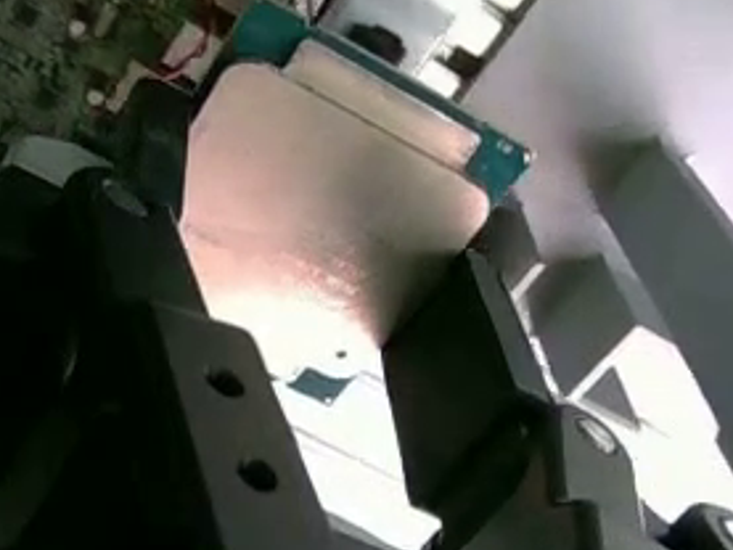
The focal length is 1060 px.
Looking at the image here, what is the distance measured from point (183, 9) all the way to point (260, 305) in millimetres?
175

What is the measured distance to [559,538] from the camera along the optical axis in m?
0.101

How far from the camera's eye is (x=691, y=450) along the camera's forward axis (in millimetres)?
443

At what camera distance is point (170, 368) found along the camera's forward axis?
0.272 feet

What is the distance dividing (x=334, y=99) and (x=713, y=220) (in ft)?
0.686

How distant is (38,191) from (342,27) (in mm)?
64

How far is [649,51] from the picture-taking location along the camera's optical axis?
34.3 cm

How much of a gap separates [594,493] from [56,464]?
0.178 feet

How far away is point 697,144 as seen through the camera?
36.1 centimetres

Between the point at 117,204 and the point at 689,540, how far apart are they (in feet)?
0.227

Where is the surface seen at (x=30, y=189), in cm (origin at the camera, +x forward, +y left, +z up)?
(11.1, 3.7, 0.9)

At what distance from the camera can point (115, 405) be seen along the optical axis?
8.5 cm

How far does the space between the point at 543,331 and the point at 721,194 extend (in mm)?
75

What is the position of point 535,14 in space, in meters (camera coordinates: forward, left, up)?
(0.333, -0.051, 0.080)

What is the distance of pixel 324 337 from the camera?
15.6 centimetres

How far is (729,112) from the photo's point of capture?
35.6 centimetres

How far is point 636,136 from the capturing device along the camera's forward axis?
0.358 m

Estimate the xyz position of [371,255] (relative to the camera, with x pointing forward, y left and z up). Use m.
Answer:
(0.149, 0.000, 0.003)
